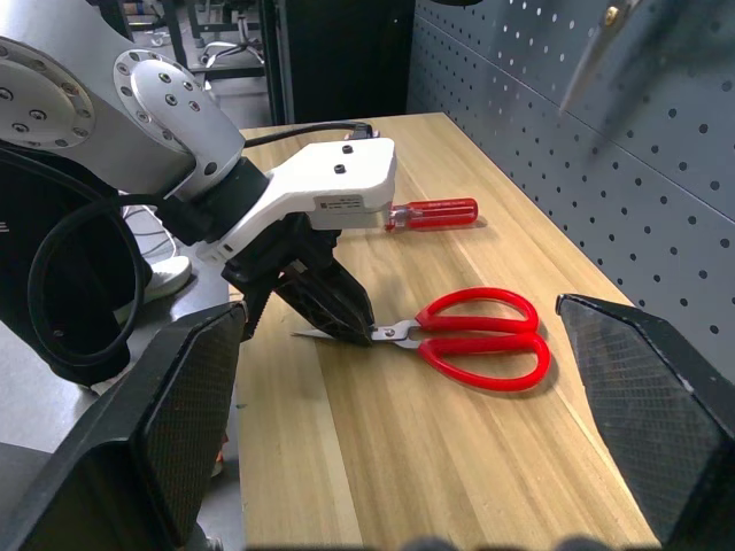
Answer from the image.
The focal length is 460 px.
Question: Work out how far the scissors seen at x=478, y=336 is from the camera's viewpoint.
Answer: 30.7 cm.

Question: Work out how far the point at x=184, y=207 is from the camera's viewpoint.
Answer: 22.2 cm.

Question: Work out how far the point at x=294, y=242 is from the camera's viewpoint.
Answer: 23.6 cm.

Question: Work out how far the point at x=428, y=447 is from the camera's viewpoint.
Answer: 24.7 cm.

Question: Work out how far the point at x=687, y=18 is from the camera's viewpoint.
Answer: 25.8 cm.

